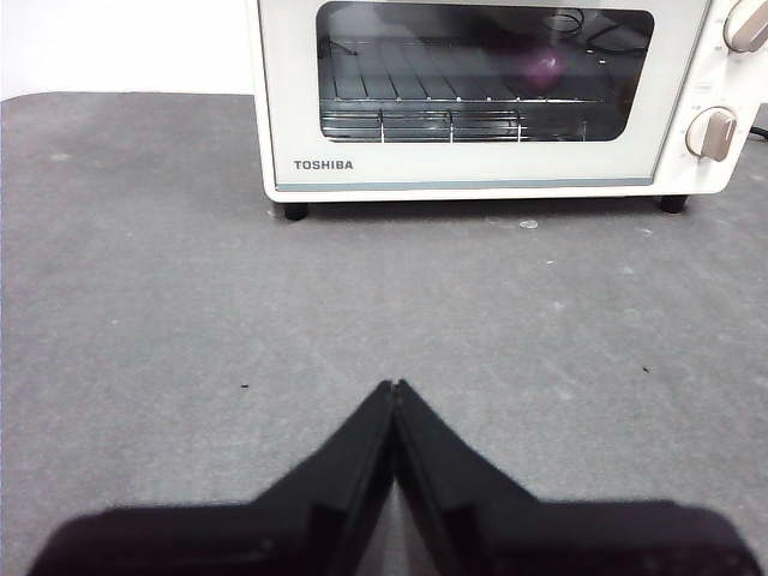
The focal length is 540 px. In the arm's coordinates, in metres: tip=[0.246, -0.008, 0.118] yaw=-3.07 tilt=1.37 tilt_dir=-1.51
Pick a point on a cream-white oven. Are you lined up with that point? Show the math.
Cream-white oven: at (591, 113)
Spot straight below the gripper: below the picture
Error right in the picture ≈ 0.142 m
Error up in the picture ≈ 0.313 m
Picture right, in the arm's axes = (cos(yaw), sin(yaw)) = (cos(-3.07), sin(-3.07)) = (-0.997, -0.072)
Picture up, in the arm's axes = (-sin(yaw), cos(yaw)) = (0.072, -0.997)
Move = error right * picture right + error up * picture up = 0.142 * (-0.997, -0.072) + 0.313 * (0.072, -0.997) = (-0.119, -0.322) m
New position = tip + move = (0.246, -0.008) + (-0.119, -0.322) = (0.127, -0.330) m
Length of the move = sqrt((-0.119)^2 + (-0.322)^2) = 0.343 m
Lined up (within 0.02 m)? 0.343 >= 0.02, so no
